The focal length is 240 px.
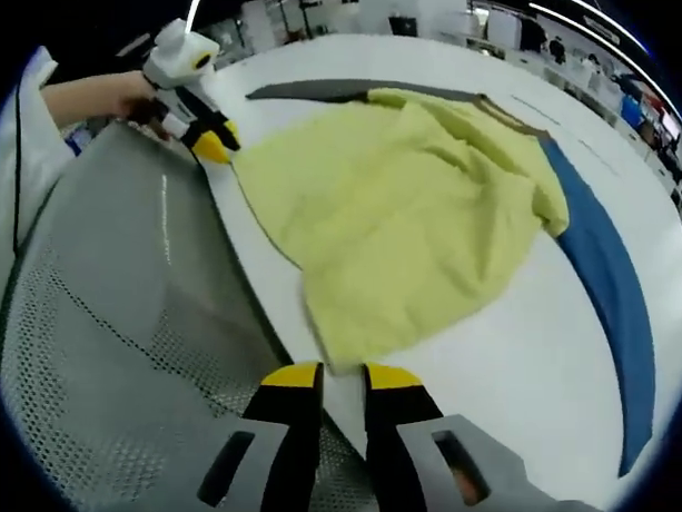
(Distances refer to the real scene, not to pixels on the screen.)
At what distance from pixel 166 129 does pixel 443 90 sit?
0.409 m

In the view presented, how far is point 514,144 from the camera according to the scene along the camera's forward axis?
0.205 metres

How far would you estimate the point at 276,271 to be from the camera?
16.4cm

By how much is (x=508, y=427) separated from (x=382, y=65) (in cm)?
66.8

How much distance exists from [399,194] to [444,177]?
0.151ft

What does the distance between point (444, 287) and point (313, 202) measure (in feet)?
0.397

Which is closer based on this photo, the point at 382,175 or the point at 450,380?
the point at 450,380

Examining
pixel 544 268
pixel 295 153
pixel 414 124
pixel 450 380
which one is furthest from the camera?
pixel 295 153

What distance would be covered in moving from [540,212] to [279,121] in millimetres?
339

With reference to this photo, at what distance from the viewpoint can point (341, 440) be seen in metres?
0.107

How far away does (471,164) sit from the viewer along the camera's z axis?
0.187m

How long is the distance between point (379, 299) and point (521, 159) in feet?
0.725

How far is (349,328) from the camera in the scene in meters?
0.130

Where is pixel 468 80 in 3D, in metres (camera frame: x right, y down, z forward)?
(0.277, -0.384, 0.350)

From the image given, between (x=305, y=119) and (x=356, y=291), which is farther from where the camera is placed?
(x=305, y=119)

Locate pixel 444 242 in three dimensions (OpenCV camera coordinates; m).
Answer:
(0.071, -0.010, 0.151)

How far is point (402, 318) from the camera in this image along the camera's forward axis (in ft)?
0.428

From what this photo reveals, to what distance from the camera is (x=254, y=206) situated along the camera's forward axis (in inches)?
7.96

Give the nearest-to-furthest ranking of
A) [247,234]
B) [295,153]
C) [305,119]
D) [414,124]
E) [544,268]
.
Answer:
[544,268] → [247,234] → [414,124] → [295,153] → [305,119]

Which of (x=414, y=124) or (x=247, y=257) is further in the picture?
(x=414, y=124)

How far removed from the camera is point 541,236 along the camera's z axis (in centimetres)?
14.4

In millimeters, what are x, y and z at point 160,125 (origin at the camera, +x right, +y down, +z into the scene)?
(-189, -138, 164)

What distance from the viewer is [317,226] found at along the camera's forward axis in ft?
0.578
